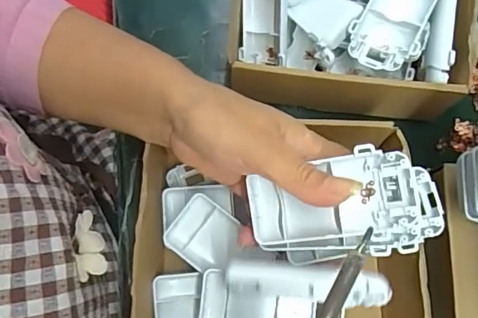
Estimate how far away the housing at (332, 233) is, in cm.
28.4
